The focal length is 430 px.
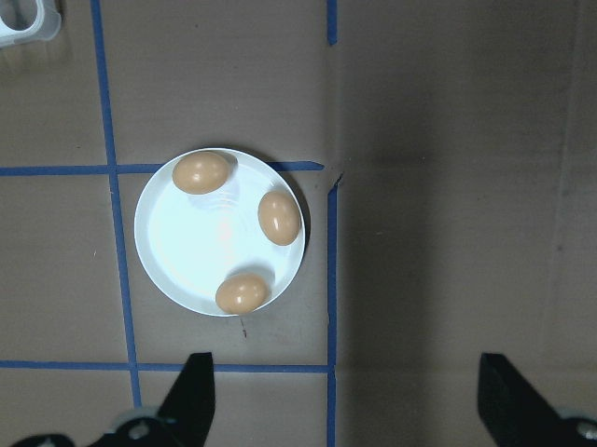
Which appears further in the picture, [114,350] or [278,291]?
[114,350]

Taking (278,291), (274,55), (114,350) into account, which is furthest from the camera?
(114,350)

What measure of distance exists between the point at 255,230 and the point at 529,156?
0.964 ft

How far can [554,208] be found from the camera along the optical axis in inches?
17.67

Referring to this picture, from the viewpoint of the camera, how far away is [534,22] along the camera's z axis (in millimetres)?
412

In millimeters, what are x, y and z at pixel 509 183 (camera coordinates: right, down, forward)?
(214, -42, 446)

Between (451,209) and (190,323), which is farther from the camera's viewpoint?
(190,323)

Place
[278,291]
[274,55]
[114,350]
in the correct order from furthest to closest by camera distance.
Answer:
[114,350] → [278,291] → [274,55]

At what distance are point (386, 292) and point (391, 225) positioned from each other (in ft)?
0.252

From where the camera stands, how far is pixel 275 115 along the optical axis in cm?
44.6

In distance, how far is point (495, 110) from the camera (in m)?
0.432

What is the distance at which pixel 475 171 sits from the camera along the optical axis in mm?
446

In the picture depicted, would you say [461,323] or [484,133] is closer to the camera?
[484,133]

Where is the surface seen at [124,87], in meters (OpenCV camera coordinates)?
(-0.186, -0.143, 0.450)

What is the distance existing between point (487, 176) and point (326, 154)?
16.8 centimetres

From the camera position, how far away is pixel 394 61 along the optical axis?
16.85 inches

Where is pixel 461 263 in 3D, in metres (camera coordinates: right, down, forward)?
(0.172, 0.042, 0.468)

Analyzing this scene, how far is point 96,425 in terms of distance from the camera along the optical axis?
1.775 ft

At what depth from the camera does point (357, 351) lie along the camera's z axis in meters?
0.498

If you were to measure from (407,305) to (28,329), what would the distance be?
1.475 ft

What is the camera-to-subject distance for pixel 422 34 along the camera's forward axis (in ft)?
1.381

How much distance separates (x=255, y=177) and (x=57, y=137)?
0.220 m

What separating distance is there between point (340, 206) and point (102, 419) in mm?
401
